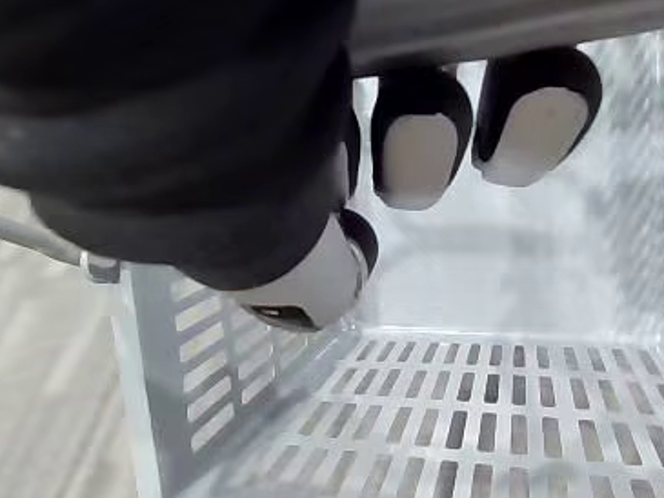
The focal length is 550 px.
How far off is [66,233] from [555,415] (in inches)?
11.38

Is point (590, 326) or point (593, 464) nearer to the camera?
point (593, 464)

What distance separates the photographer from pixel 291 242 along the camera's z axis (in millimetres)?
78

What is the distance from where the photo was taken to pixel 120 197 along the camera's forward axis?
60mm

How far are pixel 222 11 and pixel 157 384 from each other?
0.760 ft

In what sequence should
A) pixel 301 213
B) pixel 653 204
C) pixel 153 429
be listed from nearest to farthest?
1. pixel 301 213
2. pixel 153 429
3. pixel 653 204

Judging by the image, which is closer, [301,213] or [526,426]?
[301,213]

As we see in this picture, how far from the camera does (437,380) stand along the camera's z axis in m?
0.334

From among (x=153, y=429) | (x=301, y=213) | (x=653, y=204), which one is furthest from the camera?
(x=653, y=204)

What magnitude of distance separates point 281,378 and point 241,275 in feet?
0.886

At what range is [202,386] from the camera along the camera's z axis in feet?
0.919

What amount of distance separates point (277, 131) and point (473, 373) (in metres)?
0.308

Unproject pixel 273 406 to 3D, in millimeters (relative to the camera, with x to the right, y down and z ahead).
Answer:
(-34, 90, 323)

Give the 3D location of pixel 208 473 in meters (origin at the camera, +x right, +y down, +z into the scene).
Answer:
(-0.061, 0.110, 0.276)

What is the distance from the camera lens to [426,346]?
0.378 m

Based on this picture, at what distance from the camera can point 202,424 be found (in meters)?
0.279

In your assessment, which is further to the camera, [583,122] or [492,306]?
[492,306]

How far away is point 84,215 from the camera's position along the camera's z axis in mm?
64

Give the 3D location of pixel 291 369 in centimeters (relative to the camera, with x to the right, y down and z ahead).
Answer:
(-2.5, 7.5, 35.0)

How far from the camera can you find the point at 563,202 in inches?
14.38

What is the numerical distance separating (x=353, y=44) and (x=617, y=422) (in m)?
0.280

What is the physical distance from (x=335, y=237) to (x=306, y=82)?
34 millimetres

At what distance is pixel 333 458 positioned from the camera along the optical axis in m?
0.280
